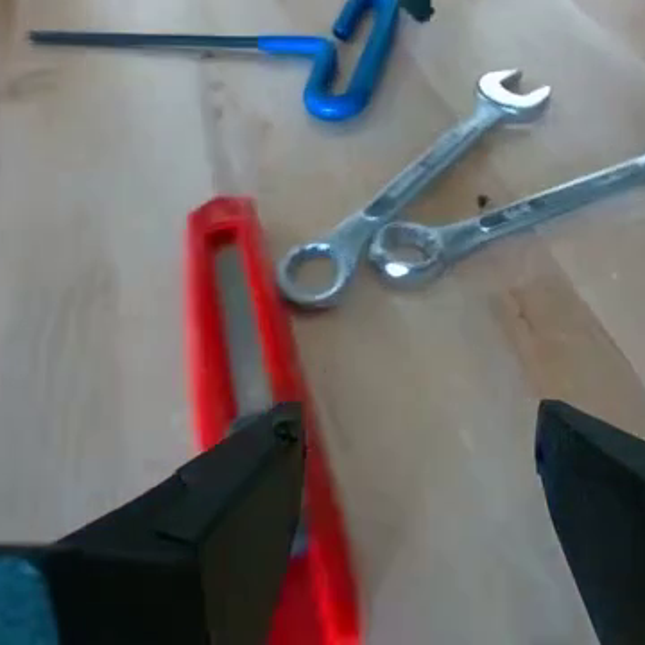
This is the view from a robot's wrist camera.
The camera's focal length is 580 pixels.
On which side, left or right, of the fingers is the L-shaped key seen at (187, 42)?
Left.
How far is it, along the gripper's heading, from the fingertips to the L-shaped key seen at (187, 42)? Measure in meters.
0.207 meters.
